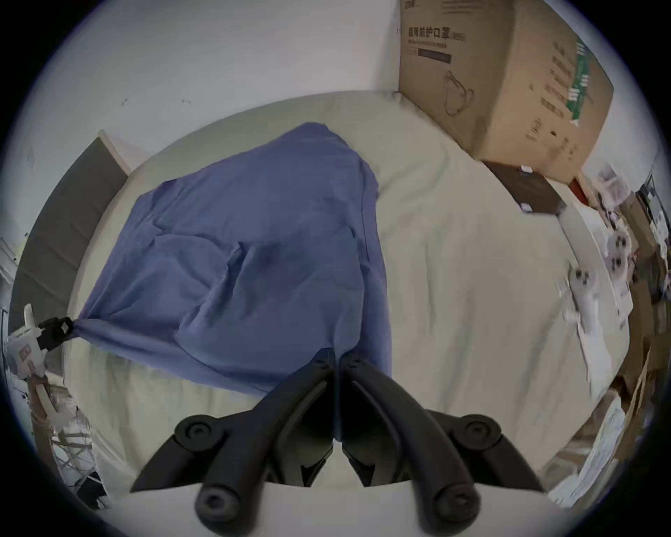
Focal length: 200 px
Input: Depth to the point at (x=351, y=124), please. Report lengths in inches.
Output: 16.0
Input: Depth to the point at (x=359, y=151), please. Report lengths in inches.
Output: 13.4
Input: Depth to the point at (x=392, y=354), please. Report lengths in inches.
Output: 7.0
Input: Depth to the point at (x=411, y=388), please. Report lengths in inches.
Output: 6.3
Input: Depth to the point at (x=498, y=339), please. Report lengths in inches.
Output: 6.6
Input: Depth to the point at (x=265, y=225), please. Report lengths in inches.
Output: 9.9
